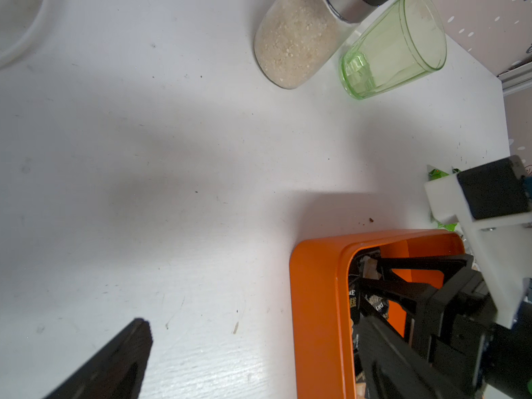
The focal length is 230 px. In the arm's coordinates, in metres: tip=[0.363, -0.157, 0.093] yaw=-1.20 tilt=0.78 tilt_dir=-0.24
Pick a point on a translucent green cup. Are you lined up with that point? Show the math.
Translucent green cup: at (398, 51)
Going straight down, the gripper lands at: (201, 288)
Error right in the image ≈ 0.152 m
Error up in the image ≈ 0.187 m
Image right, in the arm's axes = (cos(yaw), sin(yaw)) = (cos(-1.20), sin(-1.20)) = (0.362, -0.932)
Image up, in the arm's axes = (-sin(yaw), cos(yaw)) = (0.932, 0.362)
Move = error right × image right + error up × image up = 0.152 × (0.362, -0.932) + 0.187 × (0.932, 0.362) = (0.229, -0.074) m
New position = tip + move = (0.363, -0.157) + (0.229, -0.074) = (0.592, -0.231) m
Length of the move = √(0.229² + (-0.074)²) = 0.241 m
Lined up (within 0.02 m)? 0.241 ≥ 0.02, so no
